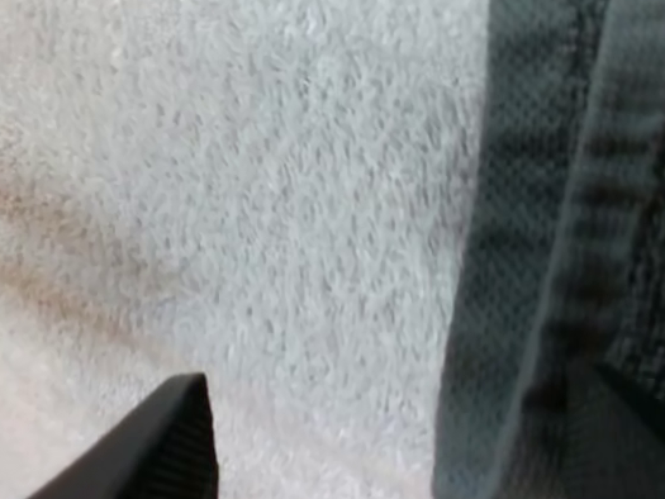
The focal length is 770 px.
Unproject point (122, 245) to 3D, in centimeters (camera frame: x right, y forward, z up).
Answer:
(-7.0, 25.8, 0.1)

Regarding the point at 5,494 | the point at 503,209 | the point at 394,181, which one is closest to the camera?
the point at 503,209

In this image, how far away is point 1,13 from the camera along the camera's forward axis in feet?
0.872

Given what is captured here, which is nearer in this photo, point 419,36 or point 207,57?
point 419,36

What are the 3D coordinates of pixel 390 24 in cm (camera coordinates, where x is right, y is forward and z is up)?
(1.3, 16.6, 4.8)

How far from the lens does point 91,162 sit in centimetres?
25.6

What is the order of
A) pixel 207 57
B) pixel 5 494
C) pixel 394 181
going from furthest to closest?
pixel 5 494 > pixel 207 57 > pixel 394 181

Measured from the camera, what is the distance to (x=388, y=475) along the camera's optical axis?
0.206 m

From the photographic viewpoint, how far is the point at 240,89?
0.201 meters

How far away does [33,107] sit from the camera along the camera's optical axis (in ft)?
0.881

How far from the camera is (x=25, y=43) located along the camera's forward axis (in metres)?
0.262

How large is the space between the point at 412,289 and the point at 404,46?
0.183ft

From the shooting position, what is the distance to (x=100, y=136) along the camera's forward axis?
24.8 centimetres

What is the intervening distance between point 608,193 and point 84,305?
0.207 m

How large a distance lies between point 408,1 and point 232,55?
5.6 centimetres

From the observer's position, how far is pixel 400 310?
0.611 feet

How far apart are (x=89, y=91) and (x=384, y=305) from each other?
0.404 feet

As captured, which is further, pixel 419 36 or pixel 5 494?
pixel 5 494

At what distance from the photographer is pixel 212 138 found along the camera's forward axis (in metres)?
0.214

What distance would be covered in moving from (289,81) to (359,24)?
2.6 cm

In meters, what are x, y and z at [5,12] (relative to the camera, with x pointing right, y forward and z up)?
(-0.110, 0.264, 0.080)

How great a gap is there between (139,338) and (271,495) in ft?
0.231

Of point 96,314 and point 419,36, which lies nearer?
point 419,36
